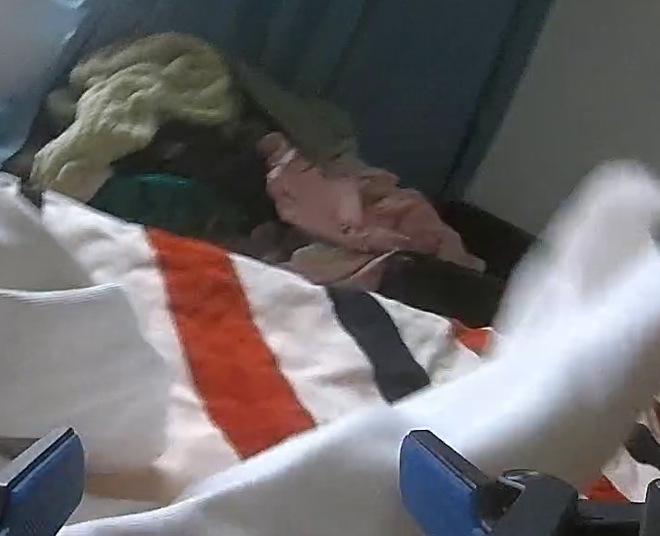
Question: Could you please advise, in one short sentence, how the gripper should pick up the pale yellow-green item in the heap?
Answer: Pinch a raised fold of the fabric and lift it slowly so it doesn't drag other items along.

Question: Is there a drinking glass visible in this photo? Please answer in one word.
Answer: No

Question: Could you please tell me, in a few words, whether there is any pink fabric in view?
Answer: Yes, there is pink fabric.

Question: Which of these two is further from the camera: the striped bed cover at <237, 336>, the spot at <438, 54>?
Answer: the spot at <438, 54>

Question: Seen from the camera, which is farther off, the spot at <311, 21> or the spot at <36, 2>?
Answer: the spot at <311, 21>

